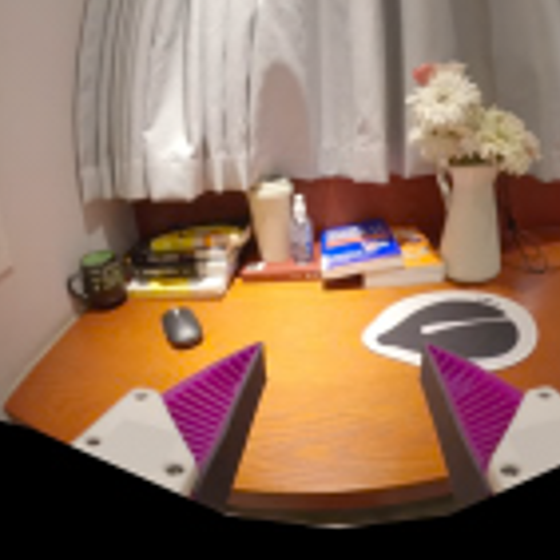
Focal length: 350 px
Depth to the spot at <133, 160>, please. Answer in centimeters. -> 55.8 centimeters
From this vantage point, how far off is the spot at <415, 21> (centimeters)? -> 48.4 centimeters
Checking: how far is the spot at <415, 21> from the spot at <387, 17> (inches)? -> 2.5 inches
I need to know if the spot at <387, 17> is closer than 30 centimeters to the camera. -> no
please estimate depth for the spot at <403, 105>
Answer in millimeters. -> 576 millimeters
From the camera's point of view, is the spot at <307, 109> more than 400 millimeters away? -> yes
